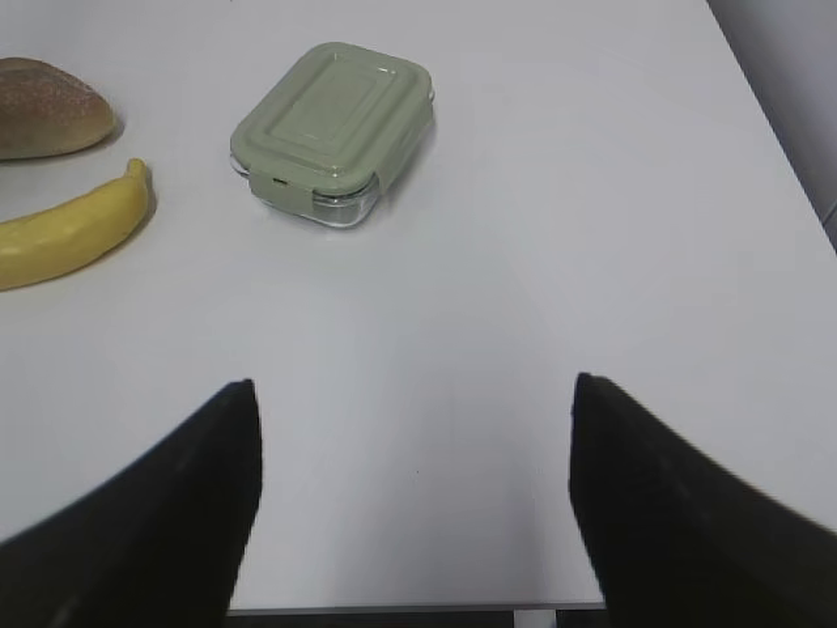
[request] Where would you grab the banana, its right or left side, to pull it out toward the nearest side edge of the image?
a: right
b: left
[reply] b: left
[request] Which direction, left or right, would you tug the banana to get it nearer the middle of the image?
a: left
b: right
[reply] b: right
